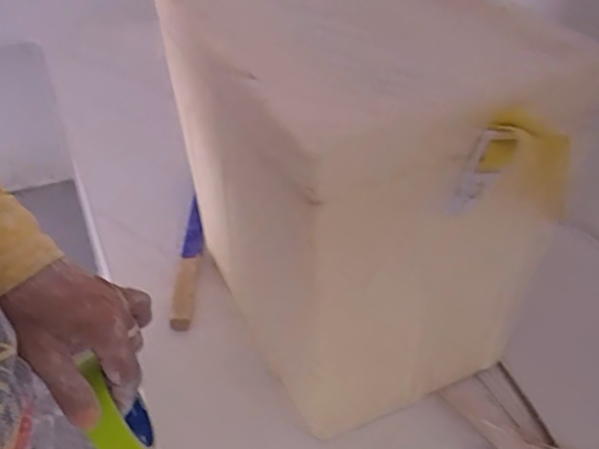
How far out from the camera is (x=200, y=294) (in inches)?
28.32

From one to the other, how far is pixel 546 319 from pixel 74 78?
932 mm

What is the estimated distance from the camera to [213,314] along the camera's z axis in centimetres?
69.9

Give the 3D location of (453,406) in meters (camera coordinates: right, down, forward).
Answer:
(0.157, 0.186, 0.592)

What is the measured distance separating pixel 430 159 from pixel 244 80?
0.424 ft

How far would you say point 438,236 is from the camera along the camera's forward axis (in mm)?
421

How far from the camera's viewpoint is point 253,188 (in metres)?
0.446

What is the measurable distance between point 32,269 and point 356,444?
34.2 cm

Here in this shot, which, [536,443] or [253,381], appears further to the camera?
[253,381]

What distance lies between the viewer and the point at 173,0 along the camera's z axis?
51.3 cm

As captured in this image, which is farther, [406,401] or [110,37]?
[110,37]

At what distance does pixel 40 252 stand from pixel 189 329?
12.10 inches

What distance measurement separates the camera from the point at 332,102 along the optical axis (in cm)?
39.3

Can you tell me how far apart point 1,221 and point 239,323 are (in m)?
0.350

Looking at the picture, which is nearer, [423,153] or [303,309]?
[423,153]

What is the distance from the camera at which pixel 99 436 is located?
0.394m

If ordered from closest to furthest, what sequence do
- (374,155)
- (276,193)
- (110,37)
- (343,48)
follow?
(374,155), (276,193), (343,48), (110,37)

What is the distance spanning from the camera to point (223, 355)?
652 millimetres

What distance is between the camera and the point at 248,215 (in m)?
0.495

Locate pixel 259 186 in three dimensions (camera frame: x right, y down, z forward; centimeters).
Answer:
(-2.8, -2.6, 42.7)

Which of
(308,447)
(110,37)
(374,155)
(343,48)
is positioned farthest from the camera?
(110,37)

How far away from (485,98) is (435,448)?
1.117 ft

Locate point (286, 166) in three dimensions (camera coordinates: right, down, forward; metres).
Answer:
(-0.008, -0.033, 0.360)
